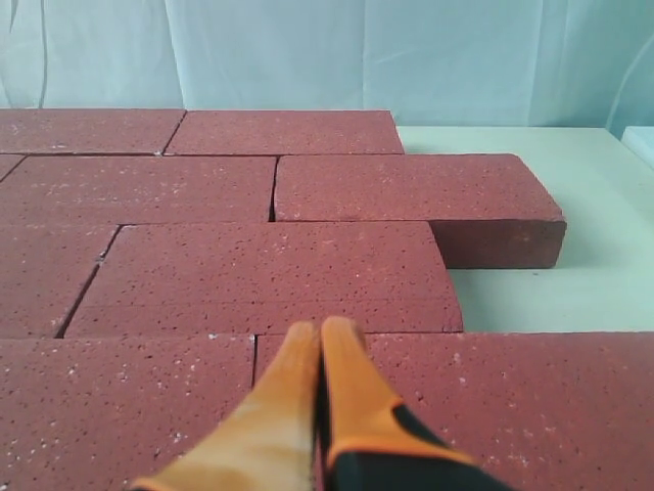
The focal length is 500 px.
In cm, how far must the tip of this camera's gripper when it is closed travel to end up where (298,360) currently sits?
2.7

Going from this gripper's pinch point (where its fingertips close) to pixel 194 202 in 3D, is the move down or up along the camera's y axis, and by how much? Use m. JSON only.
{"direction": "up", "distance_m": 0.051}

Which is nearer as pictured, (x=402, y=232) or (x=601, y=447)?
(x=601, y=447)

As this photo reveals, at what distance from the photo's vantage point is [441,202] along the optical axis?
16.61 inches

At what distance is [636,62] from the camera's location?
2.134ft

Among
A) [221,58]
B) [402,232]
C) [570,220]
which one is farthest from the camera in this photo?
[221,58]

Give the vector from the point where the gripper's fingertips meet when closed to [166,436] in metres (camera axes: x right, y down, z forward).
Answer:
(-0.075, 0.068, 0.120)

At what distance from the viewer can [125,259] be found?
0.355 metres

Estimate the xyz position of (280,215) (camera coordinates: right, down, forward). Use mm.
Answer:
(-36, -7, 403)

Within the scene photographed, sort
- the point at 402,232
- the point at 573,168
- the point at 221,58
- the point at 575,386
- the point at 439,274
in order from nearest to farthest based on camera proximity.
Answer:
the point at 575,386 < the point at 439,274 < the point at 402,232 < the point at 573,168 < the point at 221,58

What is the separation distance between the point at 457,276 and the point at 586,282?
0.104 meters

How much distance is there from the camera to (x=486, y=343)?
0.291 meters

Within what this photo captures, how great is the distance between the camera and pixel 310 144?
1.691 ft

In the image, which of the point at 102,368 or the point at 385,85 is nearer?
the point at 102,368

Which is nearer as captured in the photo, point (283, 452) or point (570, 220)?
point (283, 452)

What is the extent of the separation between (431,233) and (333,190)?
3.91 inches

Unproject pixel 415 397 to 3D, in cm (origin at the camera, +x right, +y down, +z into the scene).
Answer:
(4.6, 8.9, 26.1)

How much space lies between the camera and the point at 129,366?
0.274 meters

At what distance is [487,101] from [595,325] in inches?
15.55

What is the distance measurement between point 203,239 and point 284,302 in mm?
93

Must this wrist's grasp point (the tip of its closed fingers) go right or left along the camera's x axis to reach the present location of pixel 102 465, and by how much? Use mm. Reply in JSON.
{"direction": "left", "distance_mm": 100}

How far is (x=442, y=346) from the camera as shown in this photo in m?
0.289

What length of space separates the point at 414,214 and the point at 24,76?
0.607 metres

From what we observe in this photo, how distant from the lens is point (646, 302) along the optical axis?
396 millimetres

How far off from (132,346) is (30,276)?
10.9 centimetres

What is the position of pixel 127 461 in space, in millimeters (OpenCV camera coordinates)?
(-90, 107, 230)

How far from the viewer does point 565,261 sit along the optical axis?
0.440 m
